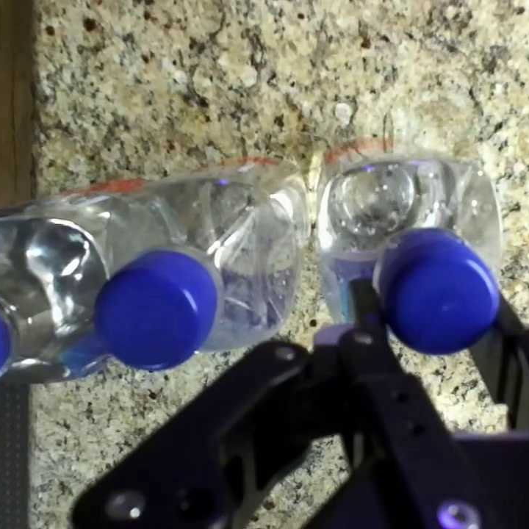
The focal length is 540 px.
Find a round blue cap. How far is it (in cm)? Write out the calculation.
Position in the image: (157, 300)
Edge pixels: (107, 345), (212, 275)
Size in the image = sqrt((212 - 107)**2 + (345 - 275)**2) = 126 px
Actual size ~ 3.2 cm
Depth = focal length * actual size / size in the image = 540 * 3.2 / 126 = 13.7 cm
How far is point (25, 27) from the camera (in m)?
1.091
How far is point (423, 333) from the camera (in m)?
0.139
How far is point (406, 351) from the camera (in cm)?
33.7
